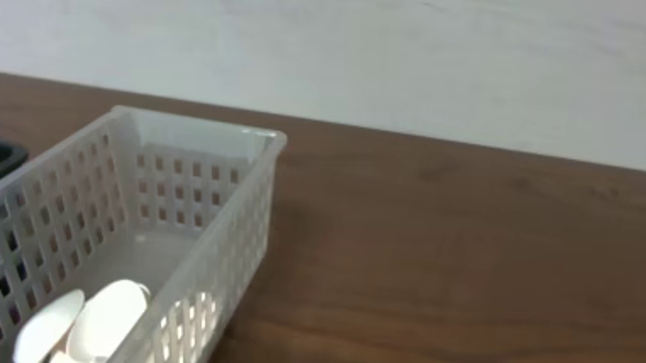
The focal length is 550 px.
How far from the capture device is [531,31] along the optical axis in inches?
21.19

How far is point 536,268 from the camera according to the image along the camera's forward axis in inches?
16.11

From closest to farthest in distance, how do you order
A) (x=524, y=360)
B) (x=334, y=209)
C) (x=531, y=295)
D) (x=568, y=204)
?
(x=524, y=360) < (x=531, y=295) < (x=334, y=209) < (x=568, y=204)

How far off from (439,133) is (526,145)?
98mm

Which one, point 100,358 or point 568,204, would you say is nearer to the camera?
point 100,358

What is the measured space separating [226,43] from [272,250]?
0.951 feet

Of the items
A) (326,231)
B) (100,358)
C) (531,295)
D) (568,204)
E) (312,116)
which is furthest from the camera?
(312,116)

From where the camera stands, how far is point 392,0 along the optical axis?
1.818 ft

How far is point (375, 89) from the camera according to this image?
60.2cm

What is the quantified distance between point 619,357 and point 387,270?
0.548 feet

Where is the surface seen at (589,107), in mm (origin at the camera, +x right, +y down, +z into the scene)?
(285, -80, 561)

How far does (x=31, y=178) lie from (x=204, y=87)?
341mm

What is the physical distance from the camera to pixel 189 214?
0.41 metres

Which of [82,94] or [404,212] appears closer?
[404,212]

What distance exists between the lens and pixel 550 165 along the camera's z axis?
1.882ft

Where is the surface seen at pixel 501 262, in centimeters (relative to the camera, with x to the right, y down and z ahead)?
(13.9, 6.3, 41.4)

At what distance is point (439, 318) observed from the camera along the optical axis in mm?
356

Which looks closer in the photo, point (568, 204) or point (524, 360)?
point (524, 360)

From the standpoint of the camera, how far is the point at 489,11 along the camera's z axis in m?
0.54

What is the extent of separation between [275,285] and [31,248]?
0.469 ft

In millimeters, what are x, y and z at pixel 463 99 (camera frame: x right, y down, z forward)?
(153, -89, 586)

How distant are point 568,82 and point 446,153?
0.485ft

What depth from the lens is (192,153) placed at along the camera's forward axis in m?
0.39
